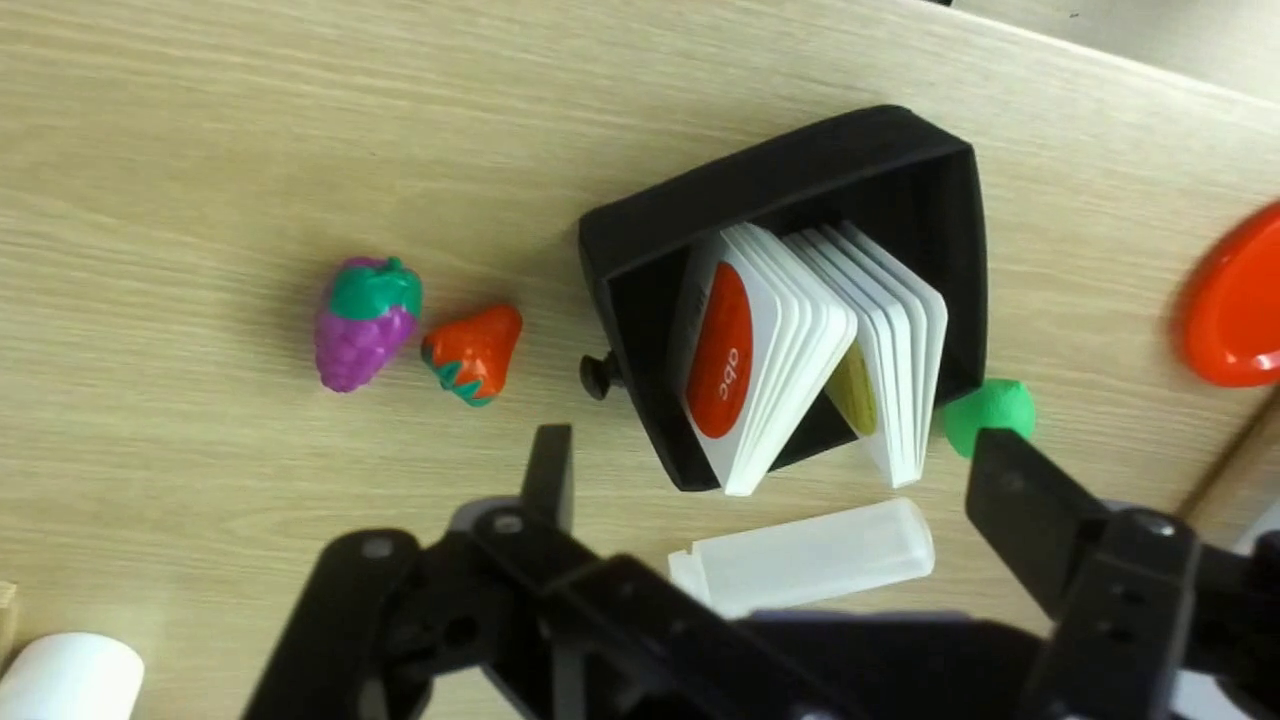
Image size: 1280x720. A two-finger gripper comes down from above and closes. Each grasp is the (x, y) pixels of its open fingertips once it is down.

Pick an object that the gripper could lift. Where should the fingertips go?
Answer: [[282, 346], [450, 277]]

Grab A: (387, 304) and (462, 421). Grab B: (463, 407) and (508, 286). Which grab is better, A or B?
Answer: B

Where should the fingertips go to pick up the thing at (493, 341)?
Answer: [[417, 362], [534, 327]]

